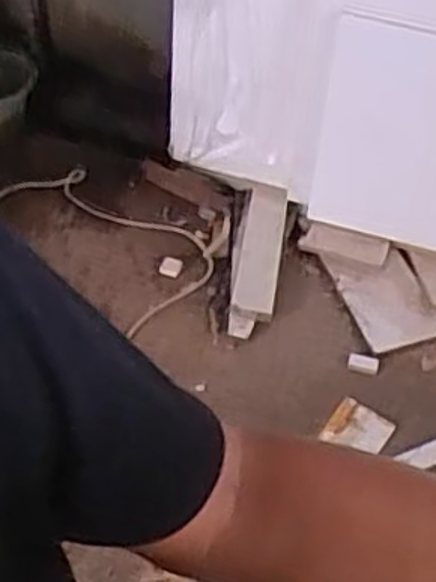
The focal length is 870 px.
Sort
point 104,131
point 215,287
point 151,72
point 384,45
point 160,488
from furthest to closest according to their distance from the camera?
point 104,131 > point 151,72 > point 215,287 > point 384,45 > point 160,488

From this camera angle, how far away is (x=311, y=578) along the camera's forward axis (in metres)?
0.423

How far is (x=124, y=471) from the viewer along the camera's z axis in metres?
0.414

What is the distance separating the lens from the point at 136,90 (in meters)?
2.272

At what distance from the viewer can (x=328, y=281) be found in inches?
77.44

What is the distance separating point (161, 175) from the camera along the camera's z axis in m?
2.159

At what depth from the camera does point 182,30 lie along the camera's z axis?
77.36 inches

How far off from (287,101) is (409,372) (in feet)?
2.142

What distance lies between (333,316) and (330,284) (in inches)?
3.09

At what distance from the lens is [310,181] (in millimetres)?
2030

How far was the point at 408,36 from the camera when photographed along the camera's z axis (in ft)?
5.768

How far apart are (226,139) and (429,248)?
0.538 meters

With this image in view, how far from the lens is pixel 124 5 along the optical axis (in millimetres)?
2127

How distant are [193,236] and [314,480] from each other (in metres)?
1.638

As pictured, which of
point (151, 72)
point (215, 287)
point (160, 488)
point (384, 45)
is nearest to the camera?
point (160, 488)

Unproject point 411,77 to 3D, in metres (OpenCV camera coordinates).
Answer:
(0.403, -0.443, 1.808)

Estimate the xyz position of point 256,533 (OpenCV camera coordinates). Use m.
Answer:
(0.019, 0.121, 0.428)

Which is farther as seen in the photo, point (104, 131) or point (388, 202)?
point (104, 131)

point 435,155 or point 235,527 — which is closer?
point 235,527

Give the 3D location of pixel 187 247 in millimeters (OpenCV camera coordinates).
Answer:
(-70, -101, 2066)

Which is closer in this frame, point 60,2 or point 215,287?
point 215,287

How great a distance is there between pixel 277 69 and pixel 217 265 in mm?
451
